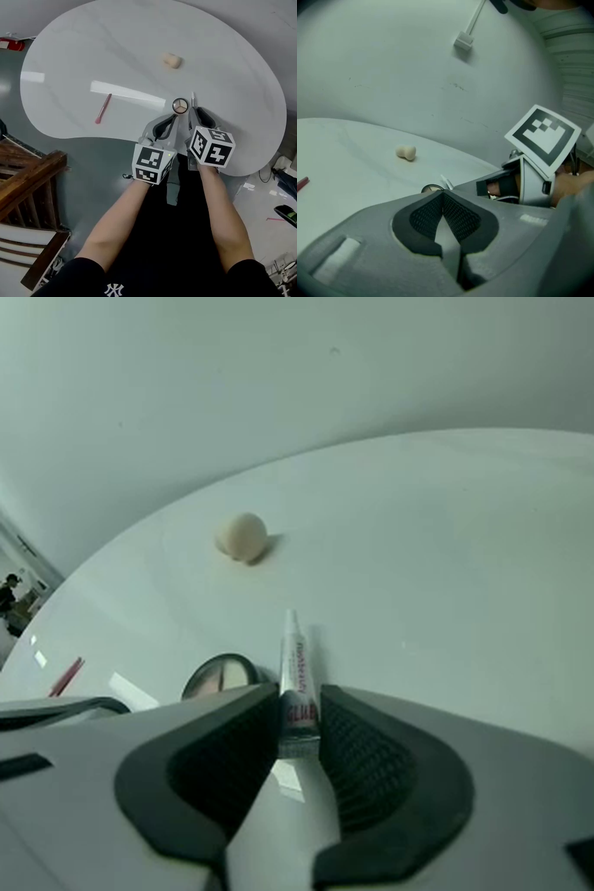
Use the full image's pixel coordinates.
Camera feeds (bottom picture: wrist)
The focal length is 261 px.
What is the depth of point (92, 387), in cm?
44.2
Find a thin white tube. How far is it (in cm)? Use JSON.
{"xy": [298, 675], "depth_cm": 11.5}
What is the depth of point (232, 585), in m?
0.22
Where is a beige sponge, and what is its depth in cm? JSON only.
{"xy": [243, 536], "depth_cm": 21.2}
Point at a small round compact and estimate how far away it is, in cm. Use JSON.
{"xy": [217, 678], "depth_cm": 13.0}
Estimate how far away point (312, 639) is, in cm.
14.8
